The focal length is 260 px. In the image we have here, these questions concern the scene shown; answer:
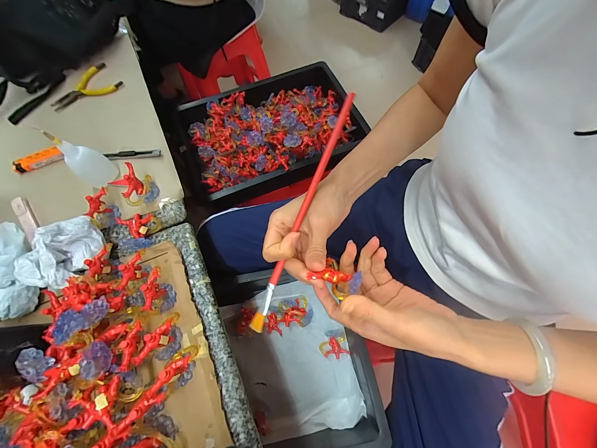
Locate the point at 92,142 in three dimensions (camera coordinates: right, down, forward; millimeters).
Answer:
(-395, -156, 497)

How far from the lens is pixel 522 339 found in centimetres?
24.0

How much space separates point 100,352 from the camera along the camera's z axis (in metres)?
0.261

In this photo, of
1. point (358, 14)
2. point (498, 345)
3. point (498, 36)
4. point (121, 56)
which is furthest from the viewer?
point (358, 14)

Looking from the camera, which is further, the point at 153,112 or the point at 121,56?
the point at 121,56

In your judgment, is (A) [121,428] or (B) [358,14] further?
(B) [358,14]

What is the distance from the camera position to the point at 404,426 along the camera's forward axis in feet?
1.406

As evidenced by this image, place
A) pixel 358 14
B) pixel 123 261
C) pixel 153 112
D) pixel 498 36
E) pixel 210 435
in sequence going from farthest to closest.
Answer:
pixel 358 14
pixel 153 112
pixel 123 261
pixel 210 435
pixel 498 36

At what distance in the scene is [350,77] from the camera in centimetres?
160.8

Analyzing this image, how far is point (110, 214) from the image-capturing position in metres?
0.382

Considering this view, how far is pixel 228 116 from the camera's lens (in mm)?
703

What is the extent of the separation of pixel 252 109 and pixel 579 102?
2.210 ft

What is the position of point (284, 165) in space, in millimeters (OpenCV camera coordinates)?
(-31, -136, 600)

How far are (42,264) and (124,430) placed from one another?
0.203 metres

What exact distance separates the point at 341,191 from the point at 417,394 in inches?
15.72

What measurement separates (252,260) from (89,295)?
0.827 ft

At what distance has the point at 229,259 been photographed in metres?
0.479

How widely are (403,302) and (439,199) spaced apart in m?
0.127

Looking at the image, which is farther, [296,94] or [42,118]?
[296,94]

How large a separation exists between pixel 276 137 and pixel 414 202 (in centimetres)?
34.3

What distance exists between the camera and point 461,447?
1.294 feet

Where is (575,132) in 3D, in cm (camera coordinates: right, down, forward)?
(17.9, -5.9, 16.8)

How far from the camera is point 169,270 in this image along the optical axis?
13.65 inches
